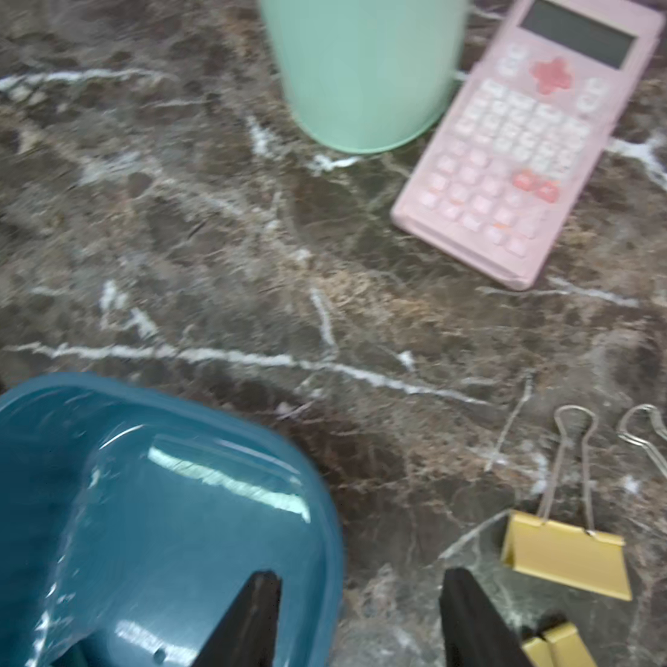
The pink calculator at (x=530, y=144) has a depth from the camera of 21.4 cm.
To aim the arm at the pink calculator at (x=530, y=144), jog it 9.1 cm right and 8.9 cm up.
